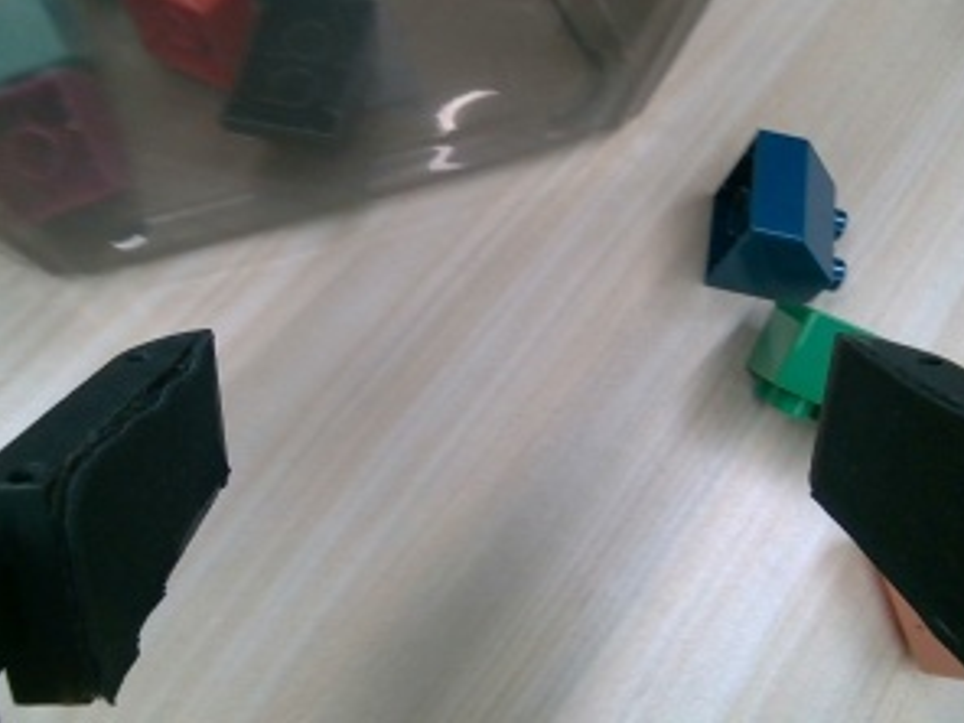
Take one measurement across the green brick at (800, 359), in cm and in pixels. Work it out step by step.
True span ~ 2.5 cm
Endpoints: (776, 408), (823, 315)
Span in the image = sqrt((823 - 776)**2 + (408 - 315)**2) = 104 px
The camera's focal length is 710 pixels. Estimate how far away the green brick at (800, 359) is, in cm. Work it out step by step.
Distance = focal length * true span / span in the image = 710 * 2.5 / 104 = 17.1 cm
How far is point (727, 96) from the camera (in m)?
0.23
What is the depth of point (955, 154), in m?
0.22
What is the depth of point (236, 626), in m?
0.17
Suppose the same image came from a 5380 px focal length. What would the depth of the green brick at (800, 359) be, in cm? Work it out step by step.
Distance = focal length * true span / span in the image = 5380 * 2.5 / 104 = 129.3 cm
